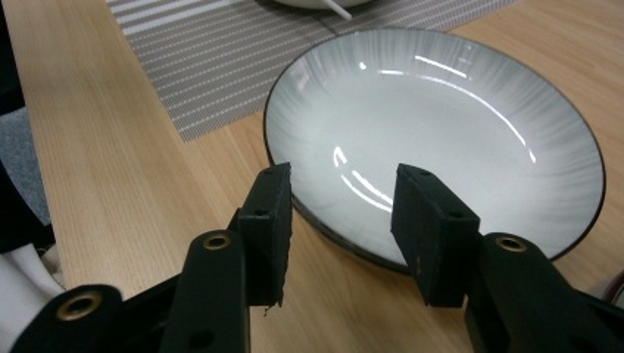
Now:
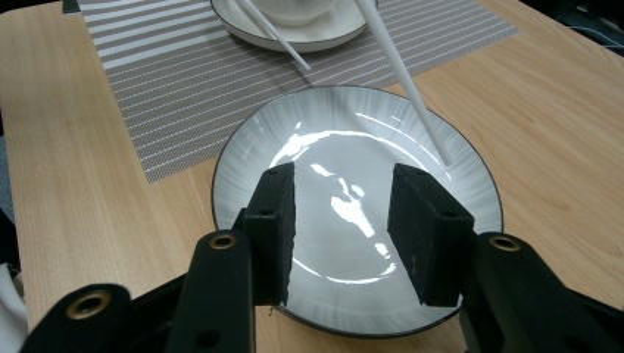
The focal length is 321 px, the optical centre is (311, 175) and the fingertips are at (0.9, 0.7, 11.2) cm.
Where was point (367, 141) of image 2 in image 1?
[420, 87]
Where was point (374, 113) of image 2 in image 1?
[426, 57]
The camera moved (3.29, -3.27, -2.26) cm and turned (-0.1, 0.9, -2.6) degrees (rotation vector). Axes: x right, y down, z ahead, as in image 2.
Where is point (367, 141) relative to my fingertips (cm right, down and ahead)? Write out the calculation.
Same point in image 1: (420, 87)
Lens distortion: small
Corrected for the turn = (420, 87) rotated by (0.1, -0.9, 2.6) degrees = (418, 92)
Shift in x = 418 - 367 = 51 px
Pixels from centre = 418 - 311 = 107 px
Depth = (focal length * move right - pixels from centre * move ahead) / shift = (321 * 3.29 - 107 * (-2.26)) / 51 = (1056.09 - (-241.82)) / 51 = 1297.91 / 51 = 25.4 cm
Right of the camera = (x - centre x) * depth / focal length = (367 - 311) * 25.4 / 321 = 4.4 cm
Down from the camera = (y - centre y) * depth / focal length = (141 - 175) * 25.4 / 321 = -2.7 cm
From the fingertips = (right, down, depth) - fingertips = (4.4, -2.7, 25.4) - (0.9, 0.7, 11.2) = (3.5, -3.4, 14.2) cm
Between the fingers? no
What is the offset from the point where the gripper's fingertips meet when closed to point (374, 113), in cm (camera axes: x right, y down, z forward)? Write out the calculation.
Same point in image 1: (426, 57)
Lens distortion: small
Corrected for the turn = (426, 57) rotated by (0.1, -0.9, 2.6) degrees = (426, 62)
Shift in x = 426 - 374 = 52 px
Pixels from centre = 426 - 311 = 115 px
Depth = (focal length * move right - pixels from centre * move ahead) / shift = (321 * 3.29 - 115 * (-2.26)) / 52 = (1056.09 - (-259.9)) / 52 = 1315.99 / 52 = 25.3 cm
Right of the camera = (x - centre x) * depth / focal length = (374 - 311) * 25.3 / 321 = 5.0 cm
Down from the camera = (y - centre y) * depth / focal length = (113 - 175) * 25.3 / 321 = -4.9 cm
From the fingertips = (right, down, depth) - fingertips = (5.0, -4.9, 25.3) - (0.9, 0.7, 11.2) = (4.1, -5.6, 14.1) cm
Between the fingers? no
